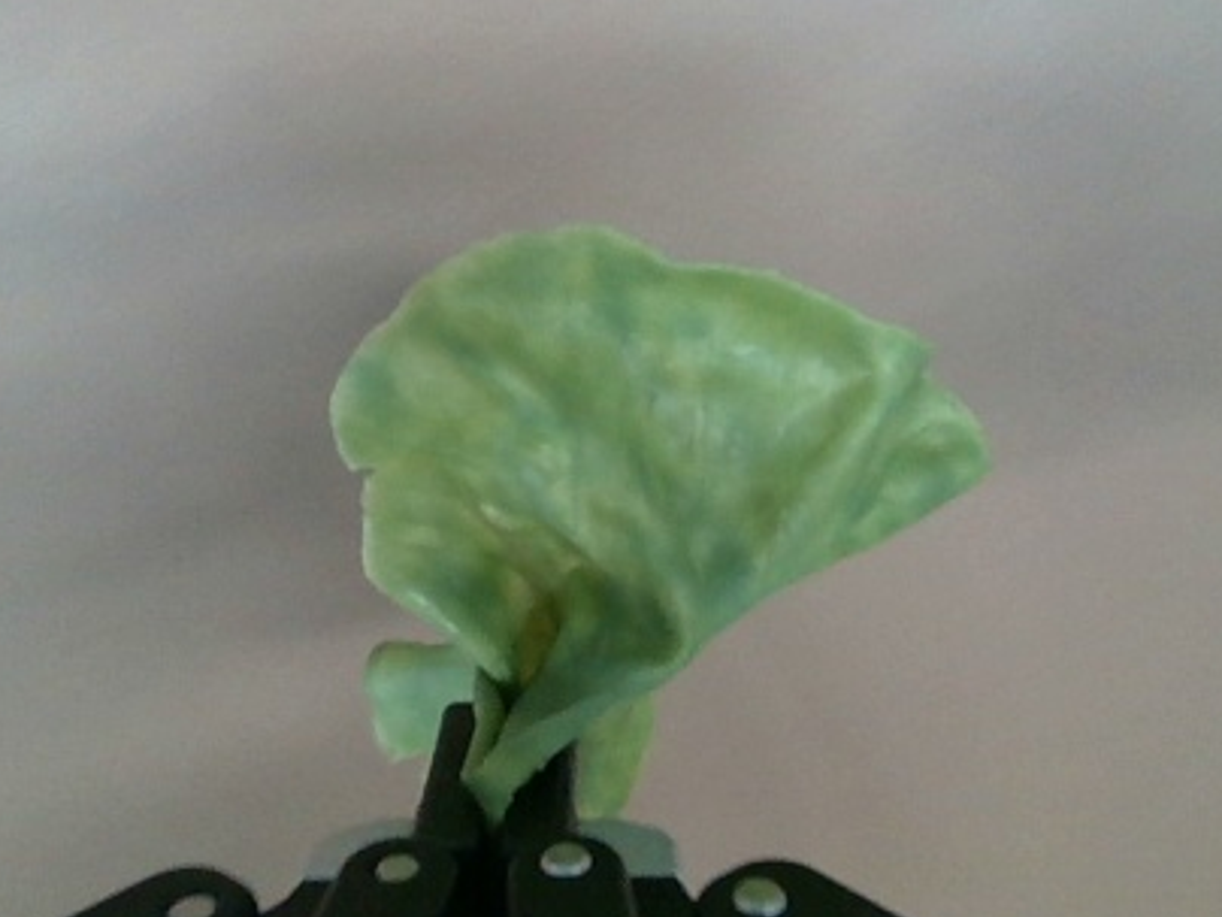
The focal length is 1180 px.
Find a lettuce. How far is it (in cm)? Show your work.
Location: (612, 443)
Endpoints: (366, 683), (797, 289)
Apparent span = √((797 − 366)² + (683 − 289)²) = 584 px
Real span ≈ 7.9 cm
Depth = focal length × real span / apparent span = 1180 × 7.9 / 584 = 16.0 cm
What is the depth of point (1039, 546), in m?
0.283
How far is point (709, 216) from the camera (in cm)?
26.9
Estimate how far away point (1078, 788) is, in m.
0.300
